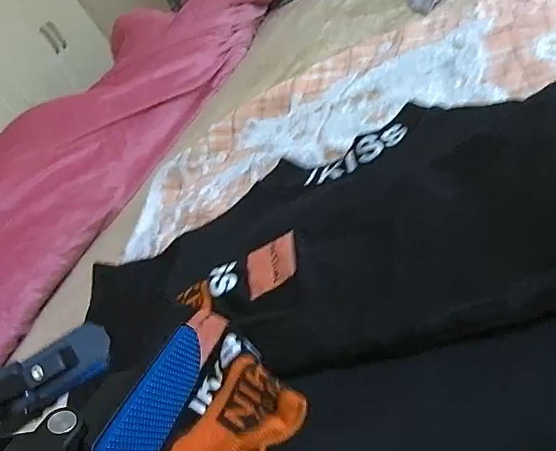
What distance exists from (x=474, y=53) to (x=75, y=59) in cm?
271.9

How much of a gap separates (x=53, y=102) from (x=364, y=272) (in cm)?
97.2

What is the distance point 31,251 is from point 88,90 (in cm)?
42.6

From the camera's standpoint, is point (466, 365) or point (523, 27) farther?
point (523, 27)

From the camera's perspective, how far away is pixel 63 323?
59.7 centimetres

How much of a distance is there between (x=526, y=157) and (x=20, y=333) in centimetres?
81.2

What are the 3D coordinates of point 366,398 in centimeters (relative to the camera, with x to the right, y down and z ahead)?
(3.9, 8.2, 19.6)

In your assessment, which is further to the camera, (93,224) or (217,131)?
(93,224)

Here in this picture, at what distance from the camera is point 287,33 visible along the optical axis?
1.078m

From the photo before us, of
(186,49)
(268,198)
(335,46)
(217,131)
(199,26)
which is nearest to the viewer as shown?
(268,198)

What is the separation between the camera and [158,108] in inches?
36.99

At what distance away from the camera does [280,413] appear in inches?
8.14

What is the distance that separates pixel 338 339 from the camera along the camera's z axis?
221mm

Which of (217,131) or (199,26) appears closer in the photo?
(217,131)

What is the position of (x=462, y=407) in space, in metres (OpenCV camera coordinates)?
(0.072, 0.076, 0.159)

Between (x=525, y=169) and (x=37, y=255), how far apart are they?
769 mm

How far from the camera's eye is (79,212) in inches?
30.42

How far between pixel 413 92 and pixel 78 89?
8.470 feet

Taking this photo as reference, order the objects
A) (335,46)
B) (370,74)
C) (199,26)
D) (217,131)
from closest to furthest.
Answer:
(370,74), (217,131), (335,46), (199,26)

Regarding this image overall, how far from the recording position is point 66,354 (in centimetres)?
18.1

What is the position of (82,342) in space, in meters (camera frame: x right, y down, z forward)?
(-0.095, 0.054, 0.190)

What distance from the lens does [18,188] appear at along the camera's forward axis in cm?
72.5

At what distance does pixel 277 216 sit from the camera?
1.170 ft
